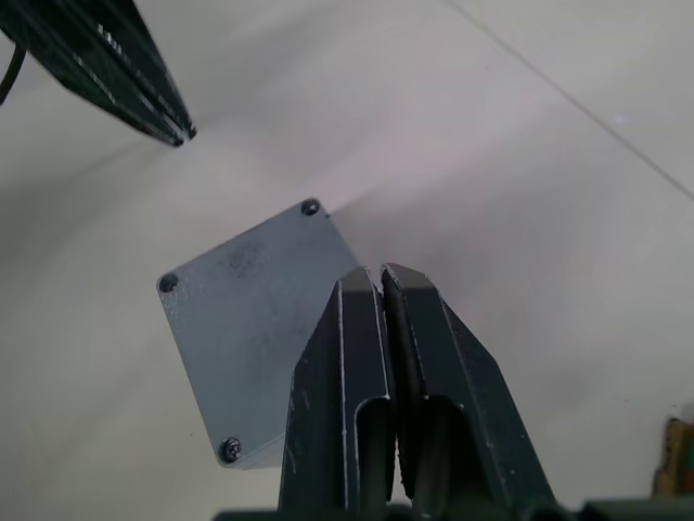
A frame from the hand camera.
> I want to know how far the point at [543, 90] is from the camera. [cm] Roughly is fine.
roughly 25 centimeters
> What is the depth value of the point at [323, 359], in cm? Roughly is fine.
roughly 7 centimeters
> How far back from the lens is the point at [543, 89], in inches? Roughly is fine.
roughly 10 inches
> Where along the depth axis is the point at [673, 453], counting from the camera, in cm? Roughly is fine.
roughly 16 centimeters
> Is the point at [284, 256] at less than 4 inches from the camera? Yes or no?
no
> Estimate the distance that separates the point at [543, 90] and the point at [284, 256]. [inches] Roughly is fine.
roughly 8 inches
